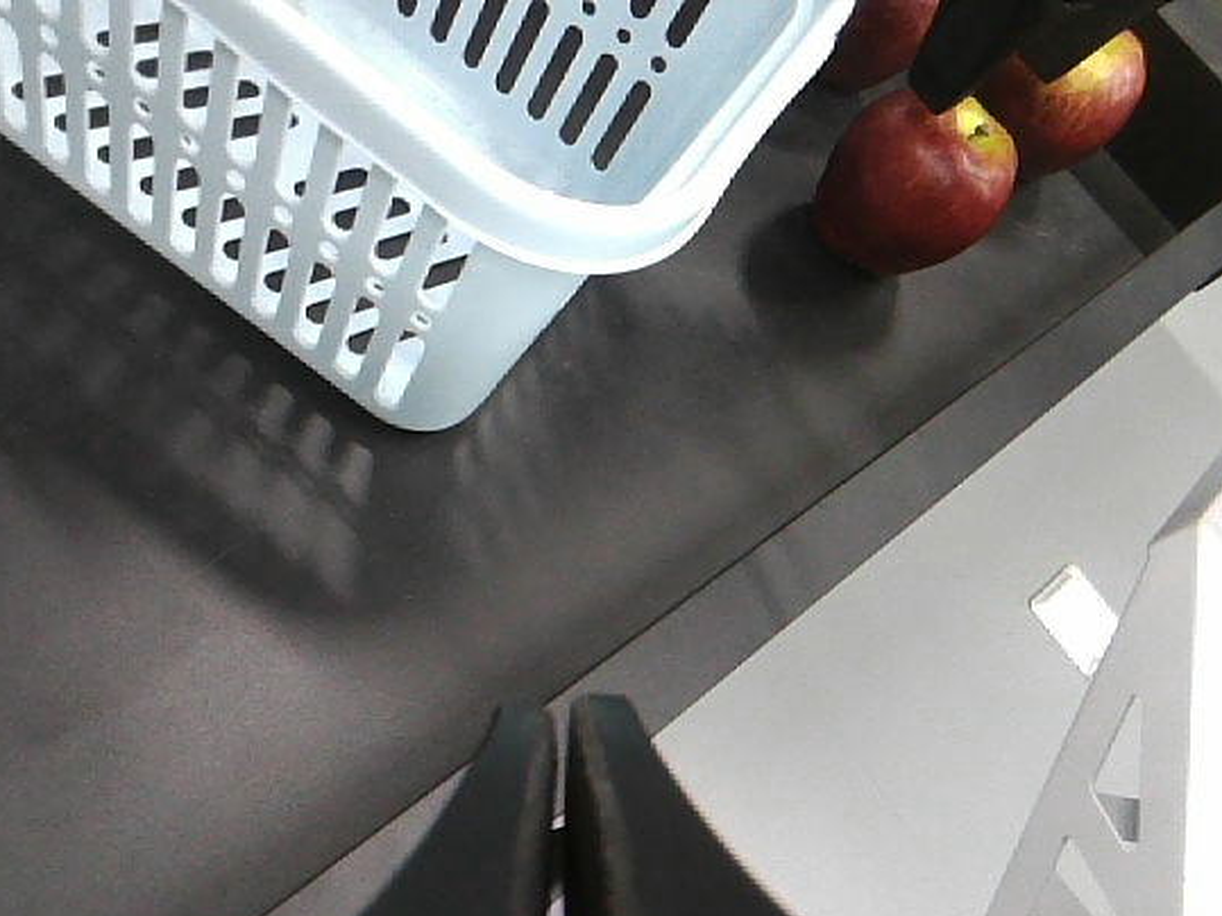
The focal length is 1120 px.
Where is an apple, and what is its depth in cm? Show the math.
Pixel: (914, 187)
Endpoints: (836, 143), (994, 222)
Span in pixels = sqrt((994 - 836)**2 + (222 - 143)**2) = 177 px
Physical span ~ 7.6 cm
Distance = focal length * physical span / span in pixels = 1120 * 7.6 / 177 = 48.1 cm
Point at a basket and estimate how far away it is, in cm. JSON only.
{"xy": [395, 180], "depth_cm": 27.9}
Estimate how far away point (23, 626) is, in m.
0.317
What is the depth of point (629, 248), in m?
0.275
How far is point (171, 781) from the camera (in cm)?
31.4
